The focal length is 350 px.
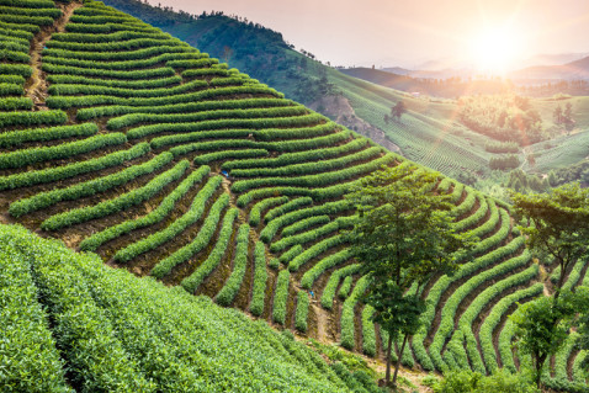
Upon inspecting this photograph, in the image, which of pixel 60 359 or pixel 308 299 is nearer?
pixel 60 359

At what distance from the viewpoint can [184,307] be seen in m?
13.6

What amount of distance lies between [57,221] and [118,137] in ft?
34.3

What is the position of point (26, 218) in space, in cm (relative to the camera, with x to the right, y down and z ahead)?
(-1446, 116, 1902)

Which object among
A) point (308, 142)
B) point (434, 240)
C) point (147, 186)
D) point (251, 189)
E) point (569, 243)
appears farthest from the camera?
point (308, 142)

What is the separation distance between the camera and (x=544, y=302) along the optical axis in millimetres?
19883

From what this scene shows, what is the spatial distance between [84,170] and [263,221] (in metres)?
13.9

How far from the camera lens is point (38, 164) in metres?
22.1

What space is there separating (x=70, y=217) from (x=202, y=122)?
18681mm

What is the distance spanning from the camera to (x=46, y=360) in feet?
22.7

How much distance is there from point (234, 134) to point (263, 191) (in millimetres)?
8284

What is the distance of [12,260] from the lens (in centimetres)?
986

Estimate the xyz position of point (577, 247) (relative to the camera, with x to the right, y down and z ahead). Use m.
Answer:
(16.98, 3.00, 20.63)

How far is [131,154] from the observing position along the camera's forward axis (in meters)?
27.3

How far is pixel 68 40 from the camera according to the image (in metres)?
38.2

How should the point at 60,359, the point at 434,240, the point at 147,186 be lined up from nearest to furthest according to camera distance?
the point at 60,359
the point at 434,240
the point at 147,186

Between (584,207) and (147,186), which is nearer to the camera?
(584,207)

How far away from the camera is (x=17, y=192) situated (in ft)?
65.4

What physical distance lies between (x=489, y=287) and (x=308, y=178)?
812 inches

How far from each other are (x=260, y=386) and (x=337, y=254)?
2148cm

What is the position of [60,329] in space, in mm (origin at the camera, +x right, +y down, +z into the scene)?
(-5480, 3105, 8409)

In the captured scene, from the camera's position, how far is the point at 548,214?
20630 millimetres

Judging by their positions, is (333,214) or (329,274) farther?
(333,214)
